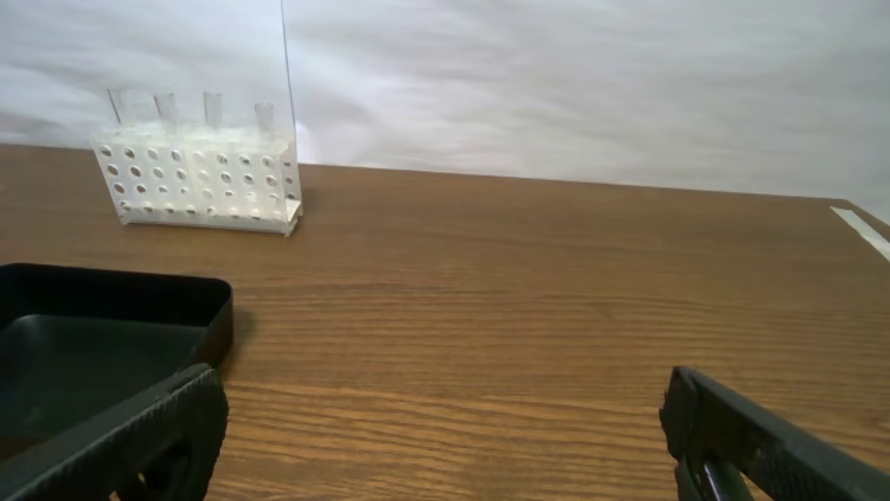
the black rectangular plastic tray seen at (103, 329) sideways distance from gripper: Left by 264 mm
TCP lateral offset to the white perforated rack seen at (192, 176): Left by 265 mm
